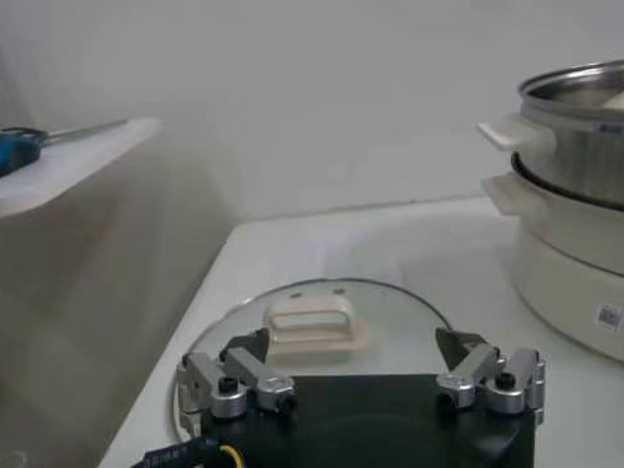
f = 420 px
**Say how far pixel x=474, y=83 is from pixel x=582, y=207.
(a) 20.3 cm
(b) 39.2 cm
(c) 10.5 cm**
(b)

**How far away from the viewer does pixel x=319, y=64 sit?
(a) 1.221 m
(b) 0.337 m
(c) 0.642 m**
(c)

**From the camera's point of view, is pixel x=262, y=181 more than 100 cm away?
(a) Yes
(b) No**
(b)

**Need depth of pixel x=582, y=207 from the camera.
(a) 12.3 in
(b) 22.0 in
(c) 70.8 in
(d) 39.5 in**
(a)

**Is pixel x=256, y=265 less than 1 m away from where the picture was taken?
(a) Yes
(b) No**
(a)

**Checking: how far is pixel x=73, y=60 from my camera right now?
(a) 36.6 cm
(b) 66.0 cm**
(b)

